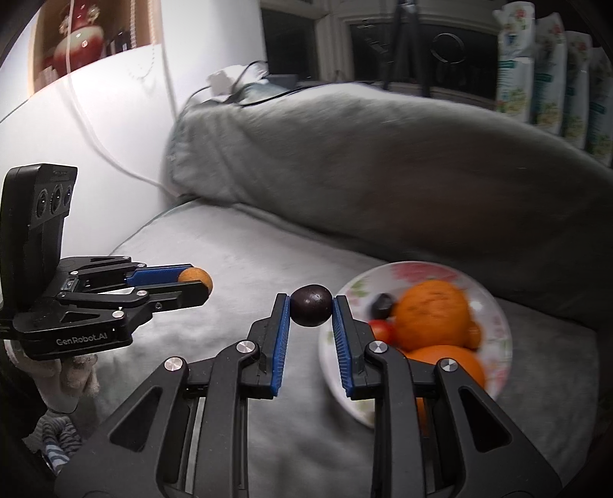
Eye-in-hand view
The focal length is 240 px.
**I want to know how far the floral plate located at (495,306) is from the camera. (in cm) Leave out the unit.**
17.5

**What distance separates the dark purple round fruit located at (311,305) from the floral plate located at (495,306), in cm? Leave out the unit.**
19.7

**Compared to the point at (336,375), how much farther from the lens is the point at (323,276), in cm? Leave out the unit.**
11.9

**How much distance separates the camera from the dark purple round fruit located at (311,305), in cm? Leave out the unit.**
11.5

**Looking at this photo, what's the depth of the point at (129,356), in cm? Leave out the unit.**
20.1

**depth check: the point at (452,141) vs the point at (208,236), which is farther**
point at (208,236)

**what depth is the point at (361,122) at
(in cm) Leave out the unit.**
20.2

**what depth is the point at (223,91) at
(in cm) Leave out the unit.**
33.6

